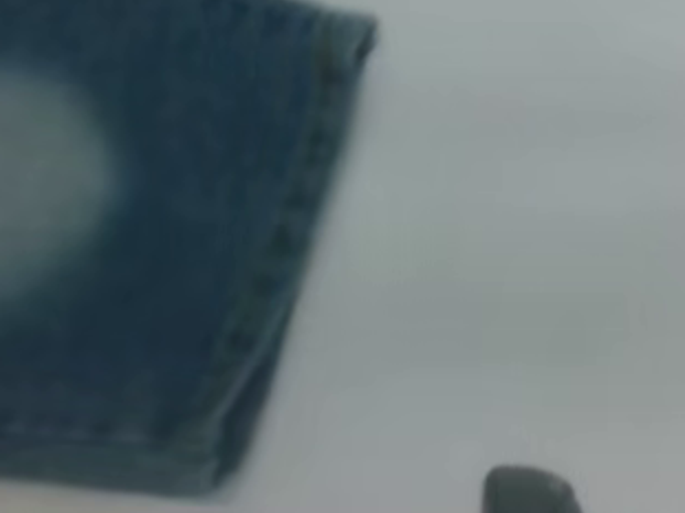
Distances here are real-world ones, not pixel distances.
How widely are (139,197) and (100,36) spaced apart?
0.075 metres

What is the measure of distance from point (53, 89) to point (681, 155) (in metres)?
0.231

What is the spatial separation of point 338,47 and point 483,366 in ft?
0.450

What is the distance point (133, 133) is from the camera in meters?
0.490

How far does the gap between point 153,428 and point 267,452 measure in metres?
0.039

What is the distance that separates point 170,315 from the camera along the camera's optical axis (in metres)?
0.454

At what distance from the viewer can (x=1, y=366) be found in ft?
1.495

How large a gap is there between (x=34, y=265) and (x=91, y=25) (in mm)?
102

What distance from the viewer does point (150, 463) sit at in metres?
0.432

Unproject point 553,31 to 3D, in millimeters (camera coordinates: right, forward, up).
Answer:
(77, 485, 82)

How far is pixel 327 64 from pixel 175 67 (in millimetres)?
58

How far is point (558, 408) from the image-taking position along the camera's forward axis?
0.422 m

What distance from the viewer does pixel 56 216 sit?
47.9cm

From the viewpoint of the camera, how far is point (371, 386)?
0.436m

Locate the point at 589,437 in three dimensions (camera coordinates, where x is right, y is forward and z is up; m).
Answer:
(0.076, 0.417, -0.056)

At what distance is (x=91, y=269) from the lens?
0.467 metres

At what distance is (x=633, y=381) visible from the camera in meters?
0.422

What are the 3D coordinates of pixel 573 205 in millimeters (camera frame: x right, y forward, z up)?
(78, 453, 17)
